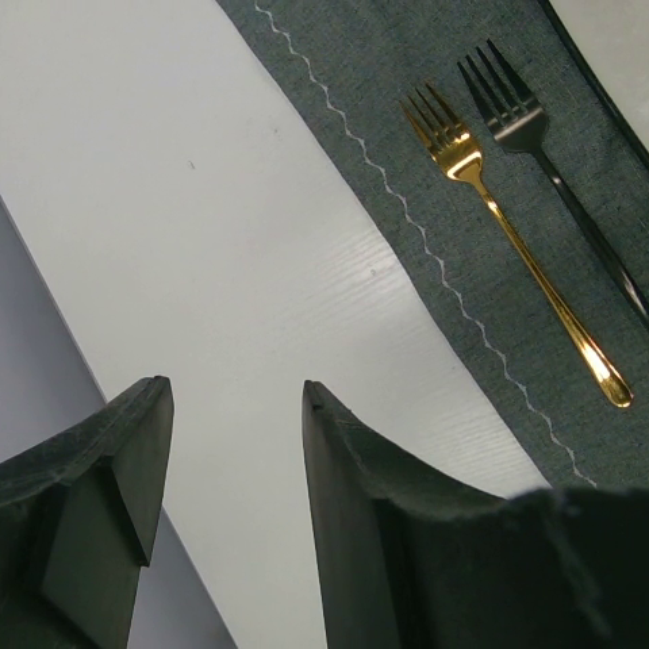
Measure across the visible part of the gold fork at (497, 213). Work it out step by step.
True span ~ 21.3 cm
Edge pixels: (416, 92), (626, 406)
Span in the image = sqrt((626 - 416)**2 + (406 - 92)**2) = 378 px
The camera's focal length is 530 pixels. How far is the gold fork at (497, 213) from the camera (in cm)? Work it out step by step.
Distance = focal length * true span / span in the image = 530 * 21.3 / 378 = 29.9 cm
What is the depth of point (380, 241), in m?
0.339
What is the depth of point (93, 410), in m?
0.530
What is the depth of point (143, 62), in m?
0.397
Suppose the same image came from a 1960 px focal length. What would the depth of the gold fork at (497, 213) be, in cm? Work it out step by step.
Distance = focal length * true span / span in the image = 1960 * 21.3 / 378 = 110.4 cm
